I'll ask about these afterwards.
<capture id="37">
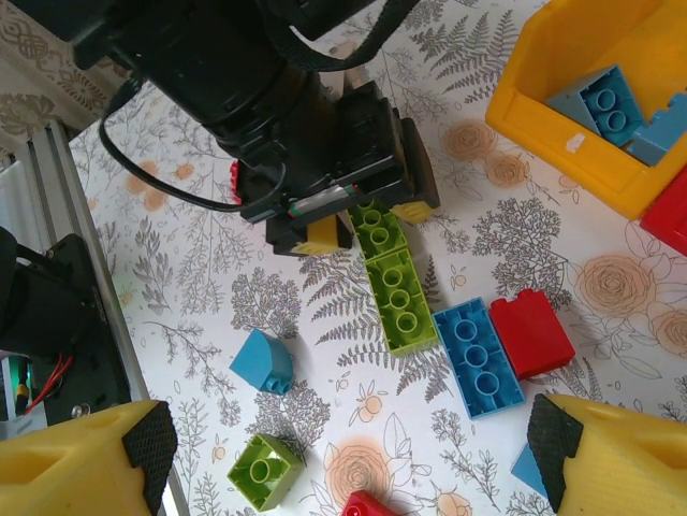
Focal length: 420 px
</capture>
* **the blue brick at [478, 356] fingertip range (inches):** 6.6
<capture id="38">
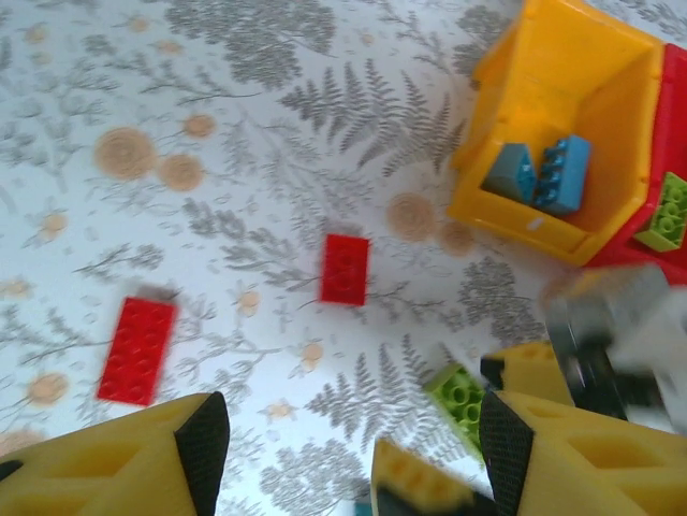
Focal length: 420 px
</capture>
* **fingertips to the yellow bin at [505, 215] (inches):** 9.9
